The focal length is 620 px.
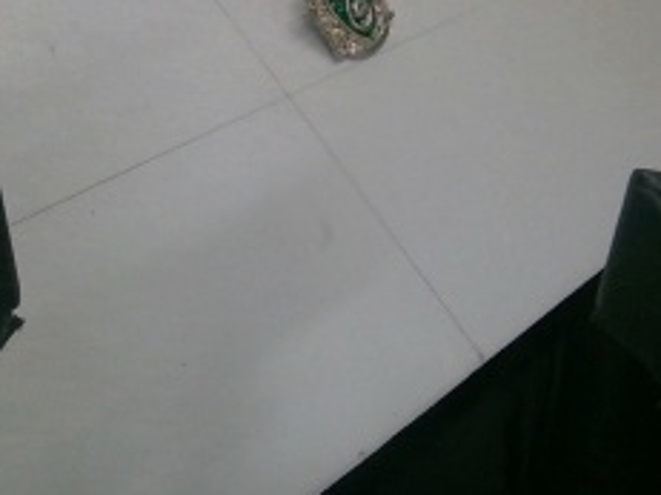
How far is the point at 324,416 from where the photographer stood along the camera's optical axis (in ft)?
0.572

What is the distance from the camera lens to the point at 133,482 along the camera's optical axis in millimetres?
151

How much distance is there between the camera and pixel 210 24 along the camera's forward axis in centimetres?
21.5

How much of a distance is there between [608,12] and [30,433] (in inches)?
11.10

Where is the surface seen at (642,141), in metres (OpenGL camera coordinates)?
(0.123, 0.042, -0.260)

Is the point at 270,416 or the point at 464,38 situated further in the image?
the point at 464,38

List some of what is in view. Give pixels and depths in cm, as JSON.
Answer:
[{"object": "small green-and-gold pendant", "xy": [347, 10], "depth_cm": 22.4}]

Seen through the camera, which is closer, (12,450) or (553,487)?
(12,450)

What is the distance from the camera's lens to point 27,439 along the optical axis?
0.146 meters

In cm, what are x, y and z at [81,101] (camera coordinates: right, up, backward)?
(-7.8, 4.6, -18.7)

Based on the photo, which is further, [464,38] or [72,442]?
[464,38]

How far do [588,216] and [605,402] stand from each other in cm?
6.8

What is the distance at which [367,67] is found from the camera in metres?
0.230

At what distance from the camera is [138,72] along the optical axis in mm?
198

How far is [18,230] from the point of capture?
16.6 cm

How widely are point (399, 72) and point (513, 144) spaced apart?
50 mm

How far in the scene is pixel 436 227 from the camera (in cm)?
21.2

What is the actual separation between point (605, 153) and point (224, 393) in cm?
17.6
